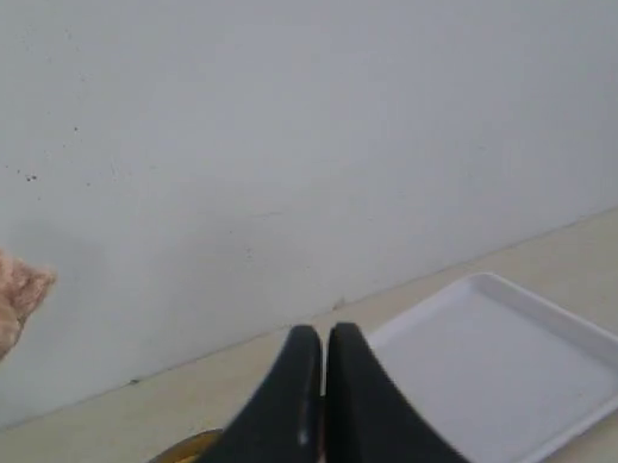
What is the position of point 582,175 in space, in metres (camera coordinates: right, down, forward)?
(0.299, -0.061, 0.634)

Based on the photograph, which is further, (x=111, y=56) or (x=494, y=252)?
(x=494, y=252)

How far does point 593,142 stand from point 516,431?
13.46 inches

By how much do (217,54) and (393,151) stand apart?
0.726ft

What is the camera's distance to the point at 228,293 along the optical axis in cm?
77.3

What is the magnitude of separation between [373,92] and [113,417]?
533mm

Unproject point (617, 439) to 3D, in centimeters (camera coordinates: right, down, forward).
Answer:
(19.8, 13.4, 38.0)

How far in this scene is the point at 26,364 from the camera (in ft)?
2.789

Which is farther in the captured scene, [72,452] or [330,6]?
[72,452]

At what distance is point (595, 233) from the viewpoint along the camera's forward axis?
0.623 m

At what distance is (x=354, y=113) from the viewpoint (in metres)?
0.648

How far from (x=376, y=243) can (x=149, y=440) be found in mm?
344

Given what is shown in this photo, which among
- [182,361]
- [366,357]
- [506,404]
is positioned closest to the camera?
[366,357]

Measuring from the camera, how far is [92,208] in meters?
0.728

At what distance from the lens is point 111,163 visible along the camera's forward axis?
69.8 centimetres

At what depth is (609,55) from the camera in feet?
1.891

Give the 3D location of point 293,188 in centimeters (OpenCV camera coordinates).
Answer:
(-1.8, -5.1, 69.8)

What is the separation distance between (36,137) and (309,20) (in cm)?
34.4

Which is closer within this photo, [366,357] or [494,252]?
[366,357]

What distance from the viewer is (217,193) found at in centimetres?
71.1

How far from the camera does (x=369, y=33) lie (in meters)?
0.609

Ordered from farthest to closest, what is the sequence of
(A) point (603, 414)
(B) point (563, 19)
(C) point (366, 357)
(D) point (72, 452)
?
(D) point (72, 452)
(B) point (563, 19)
(A) point (603, 414)
(C) point (366, 357)

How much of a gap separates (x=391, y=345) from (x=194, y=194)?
0.295m
